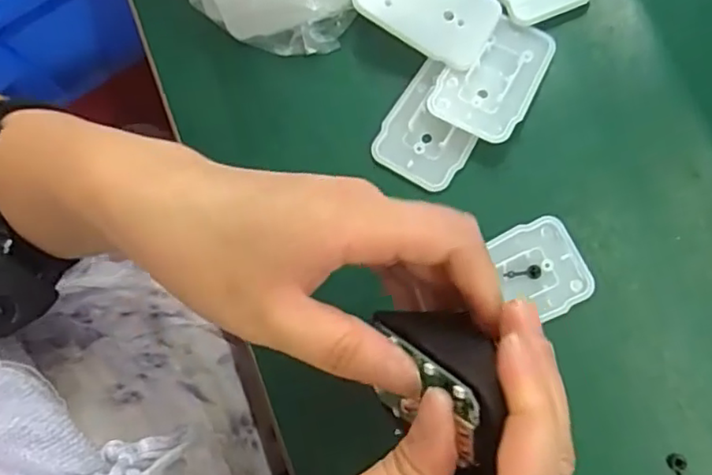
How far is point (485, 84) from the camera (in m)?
0.301
